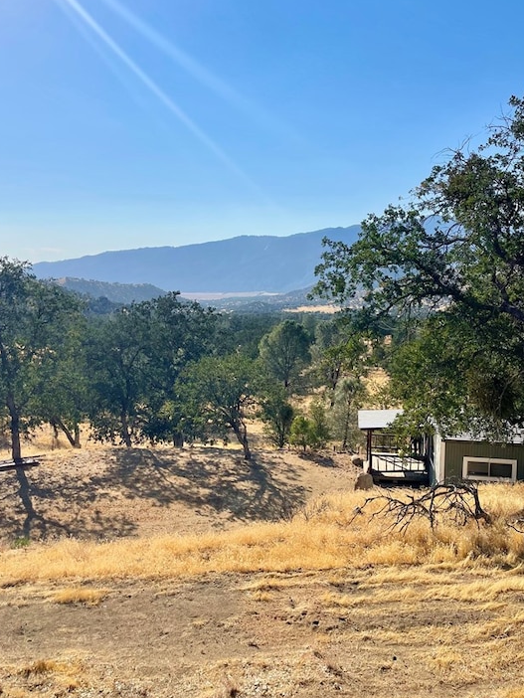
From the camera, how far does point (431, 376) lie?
1166 cm

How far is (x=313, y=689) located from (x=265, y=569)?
4.07 m

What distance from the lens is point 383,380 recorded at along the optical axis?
60164 mm

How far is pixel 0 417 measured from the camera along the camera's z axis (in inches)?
1235

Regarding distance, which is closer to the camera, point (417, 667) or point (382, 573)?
point (417, 667)

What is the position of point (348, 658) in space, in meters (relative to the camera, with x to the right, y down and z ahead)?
(1.14, 4.07, 6.76)

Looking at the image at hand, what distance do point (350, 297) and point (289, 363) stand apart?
4039 cm

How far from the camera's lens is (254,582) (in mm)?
9511

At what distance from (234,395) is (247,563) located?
1743 cm

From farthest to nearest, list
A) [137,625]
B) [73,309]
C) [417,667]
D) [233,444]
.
[233,444]
[73,309]
[137,625]
[417,667]

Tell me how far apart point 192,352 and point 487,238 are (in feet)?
95.4

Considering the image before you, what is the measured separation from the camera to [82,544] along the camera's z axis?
14118 millimetres

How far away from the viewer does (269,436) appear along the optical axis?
1494 inches

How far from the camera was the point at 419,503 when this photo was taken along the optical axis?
11.3 meters

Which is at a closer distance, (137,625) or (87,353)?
(137,625)

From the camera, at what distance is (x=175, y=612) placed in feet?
27.7

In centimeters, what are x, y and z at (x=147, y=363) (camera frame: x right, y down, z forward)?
(-825, 101, 3565)

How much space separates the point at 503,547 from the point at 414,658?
179 inches

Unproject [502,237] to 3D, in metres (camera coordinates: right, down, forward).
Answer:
(5.32, -2.48, 10.91)

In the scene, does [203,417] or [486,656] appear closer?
[486,656]

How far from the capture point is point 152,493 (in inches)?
888

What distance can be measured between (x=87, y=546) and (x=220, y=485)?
10844 mm

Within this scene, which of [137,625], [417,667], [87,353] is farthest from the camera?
[87,353]
